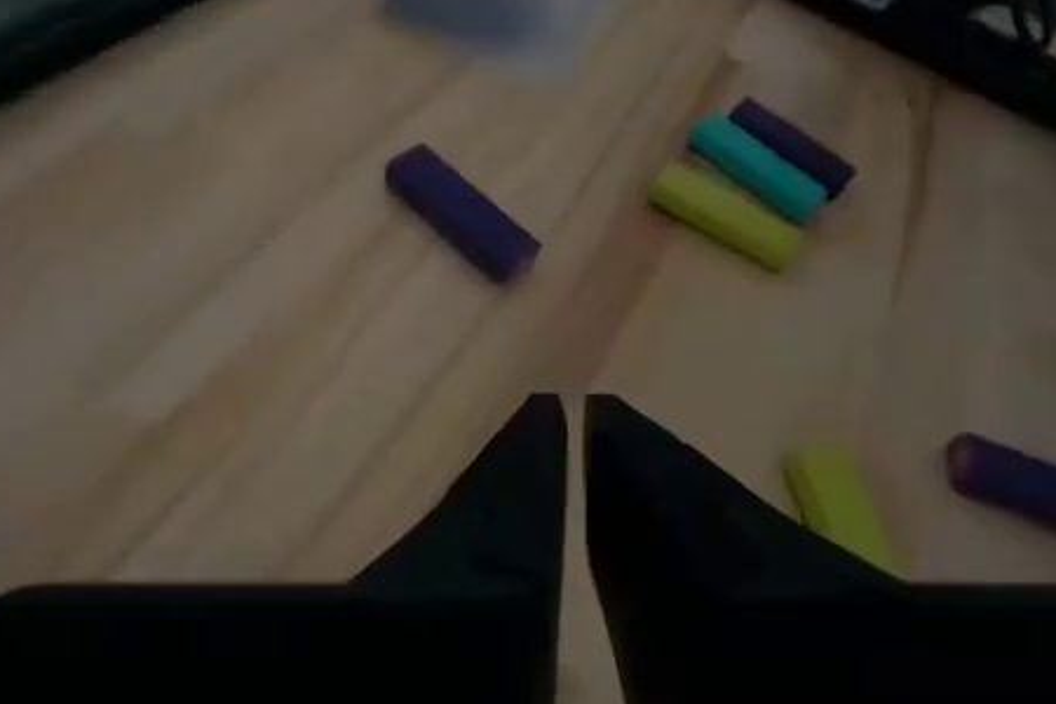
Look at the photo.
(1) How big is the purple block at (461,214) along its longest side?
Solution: 7.9 centimeters
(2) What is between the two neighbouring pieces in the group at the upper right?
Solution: It is a teal stick-shaped block.
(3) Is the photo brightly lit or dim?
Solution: Dim
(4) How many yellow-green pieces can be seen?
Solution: Two
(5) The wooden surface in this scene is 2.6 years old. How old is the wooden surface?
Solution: 2.6 years
